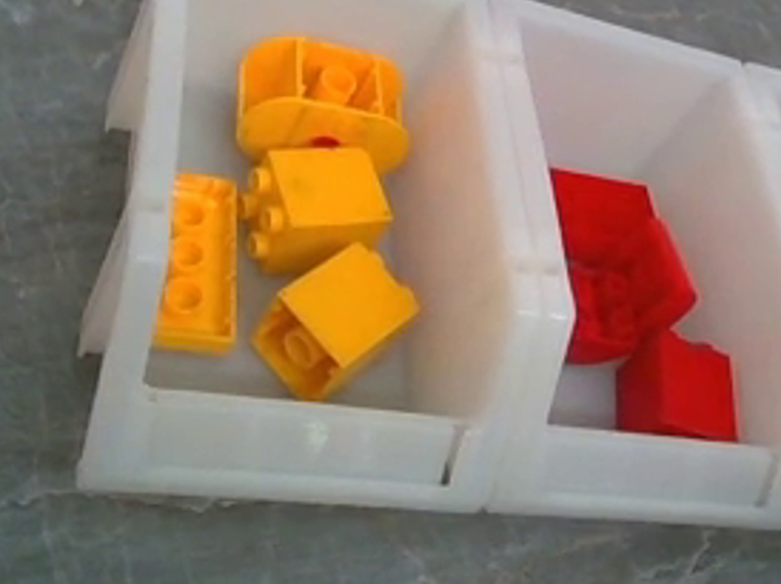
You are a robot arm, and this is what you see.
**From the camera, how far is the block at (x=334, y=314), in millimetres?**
355 millimetres

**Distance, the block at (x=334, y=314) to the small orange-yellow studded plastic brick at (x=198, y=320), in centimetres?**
4.4 centimetres

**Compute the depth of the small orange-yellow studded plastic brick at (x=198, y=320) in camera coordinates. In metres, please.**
0.356 metres

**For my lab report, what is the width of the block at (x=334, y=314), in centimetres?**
3.5 centimetres

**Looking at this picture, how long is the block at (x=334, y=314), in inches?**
2.0 inches

